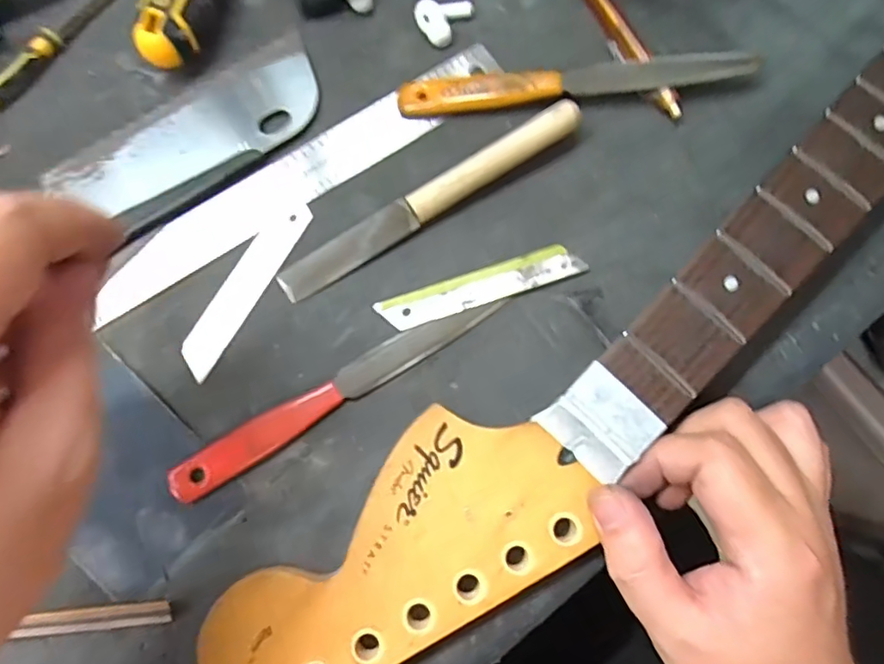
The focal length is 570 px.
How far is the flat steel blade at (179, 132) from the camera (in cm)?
29.9
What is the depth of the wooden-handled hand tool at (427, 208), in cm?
28.7
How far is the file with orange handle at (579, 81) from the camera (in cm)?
30.5
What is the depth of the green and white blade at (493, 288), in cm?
28.5
